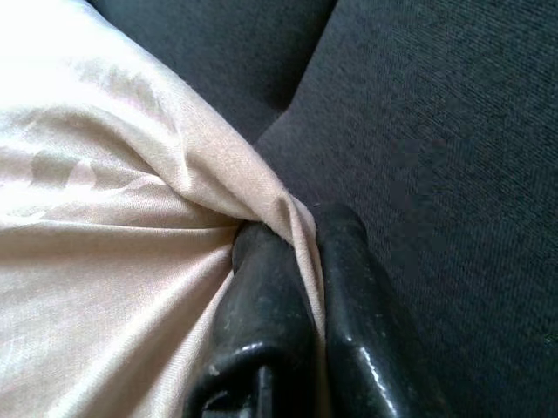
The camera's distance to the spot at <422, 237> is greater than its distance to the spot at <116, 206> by 6 cm.
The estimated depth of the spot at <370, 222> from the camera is 17 cm.
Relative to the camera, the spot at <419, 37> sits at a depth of 14 cm.
